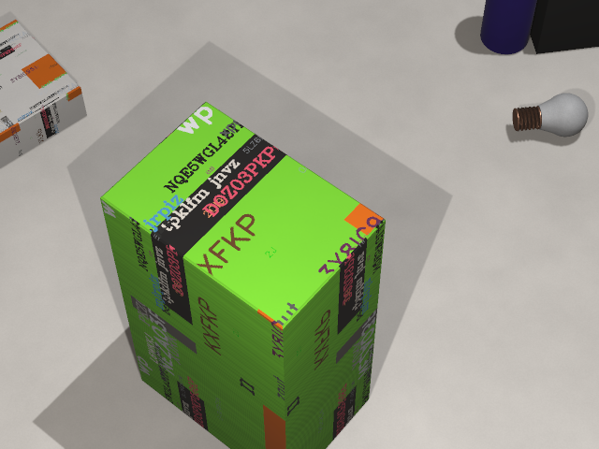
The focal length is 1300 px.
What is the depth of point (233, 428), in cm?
62.5
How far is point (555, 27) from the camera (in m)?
0.775
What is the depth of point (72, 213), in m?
0.730
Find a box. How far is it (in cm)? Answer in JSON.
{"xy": [246, 285], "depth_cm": 50.9}
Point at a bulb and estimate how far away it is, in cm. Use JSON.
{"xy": [553, 116], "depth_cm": 74.2}
